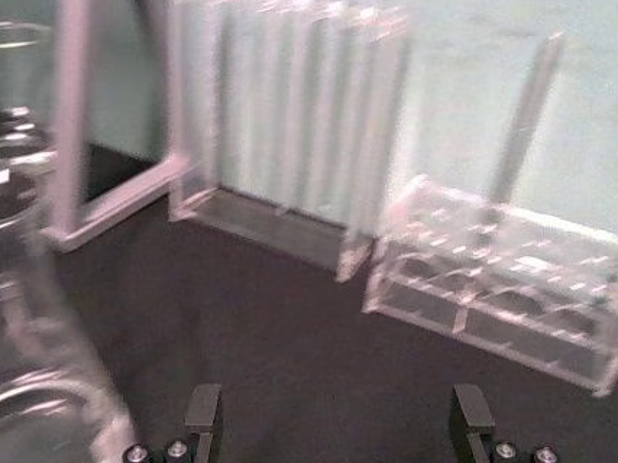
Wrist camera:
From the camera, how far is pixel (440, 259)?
438 mm
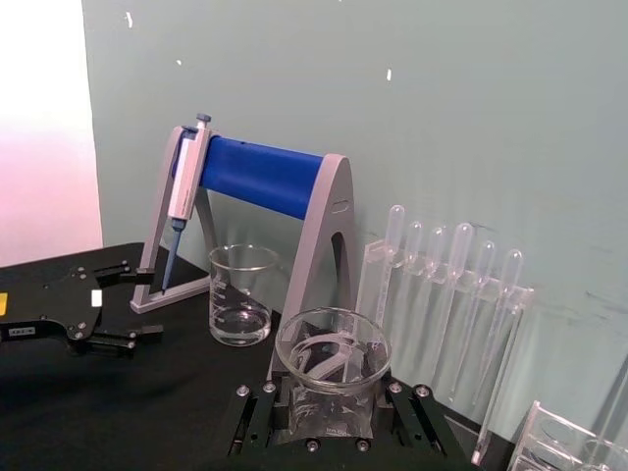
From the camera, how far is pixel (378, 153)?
451 mm
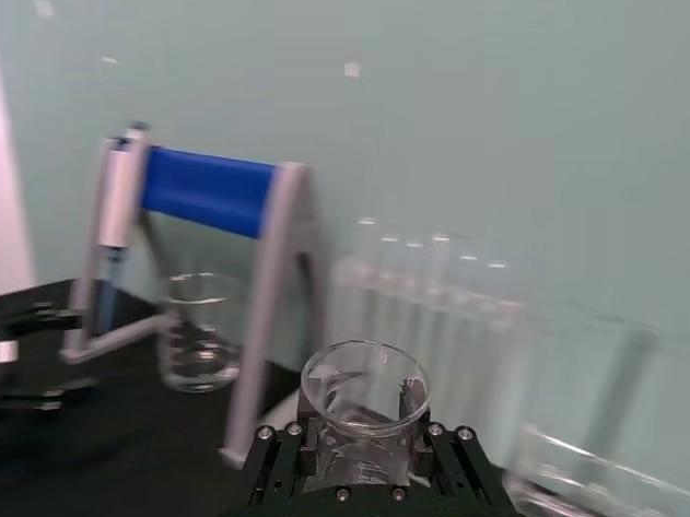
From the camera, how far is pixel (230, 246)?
575 mm
